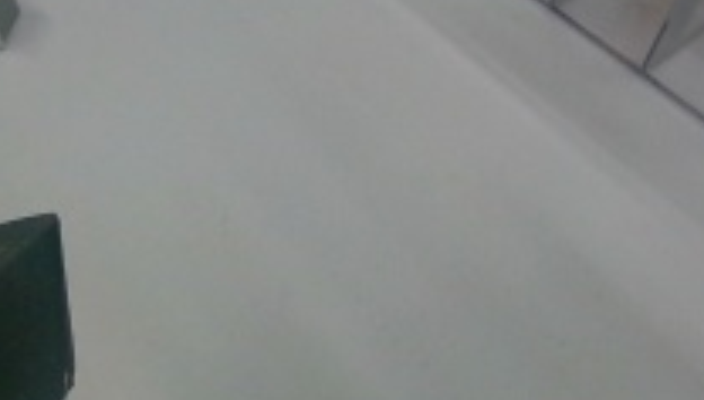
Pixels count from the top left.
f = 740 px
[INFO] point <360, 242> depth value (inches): 9
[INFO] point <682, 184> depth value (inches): 9
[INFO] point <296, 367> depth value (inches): 8
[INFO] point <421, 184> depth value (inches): 9
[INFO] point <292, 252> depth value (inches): 9
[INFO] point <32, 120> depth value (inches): 9
